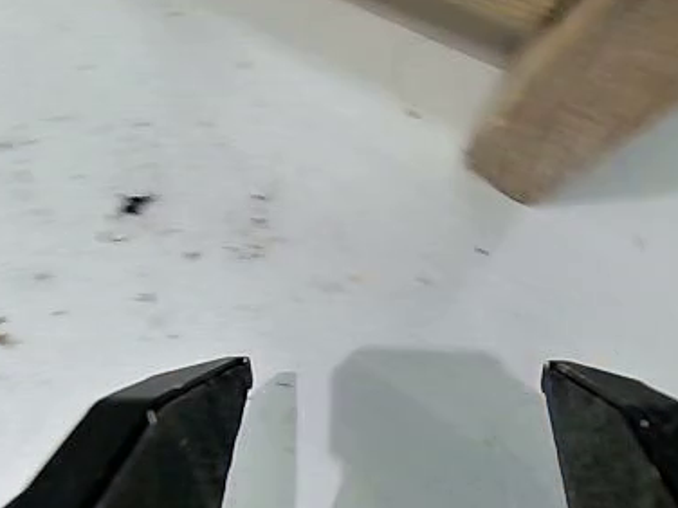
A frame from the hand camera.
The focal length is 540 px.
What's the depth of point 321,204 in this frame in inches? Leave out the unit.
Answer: 6.1
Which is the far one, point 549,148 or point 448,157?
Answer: point 448,157
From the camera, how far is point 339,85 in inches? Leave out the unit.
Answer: 6.7
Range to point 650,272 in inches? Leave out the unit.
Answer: 6.0
